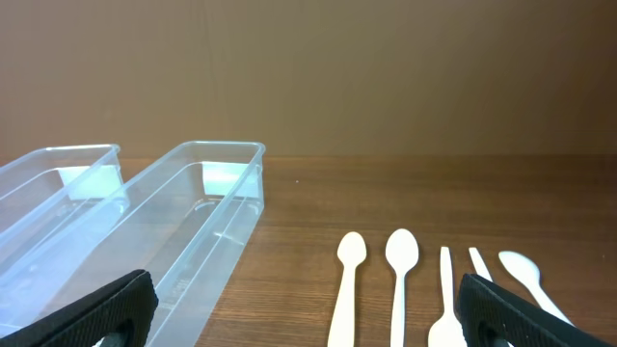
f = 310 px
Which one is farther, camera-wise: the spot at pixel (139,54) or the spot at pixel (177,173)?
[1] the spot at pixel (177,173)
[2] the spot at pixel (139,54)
[2]
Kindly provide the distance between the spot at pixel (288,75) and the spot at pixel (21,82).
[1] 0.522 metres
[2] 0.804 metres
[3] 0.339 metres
[1]
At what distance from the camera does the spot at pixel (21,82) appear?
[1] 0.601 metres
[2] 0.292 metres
[1]
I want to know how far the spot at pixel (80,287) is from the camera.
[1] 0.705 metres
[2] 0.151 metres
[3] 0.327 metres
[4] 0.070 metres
[3]
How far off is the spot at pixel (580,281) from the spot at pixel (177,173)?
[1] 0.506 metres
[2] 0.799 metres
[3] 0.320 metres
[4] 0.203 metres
[1]
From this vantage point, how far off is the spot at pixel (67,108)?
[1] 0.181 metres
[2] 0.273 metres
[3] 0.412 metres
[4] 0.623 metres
[4]
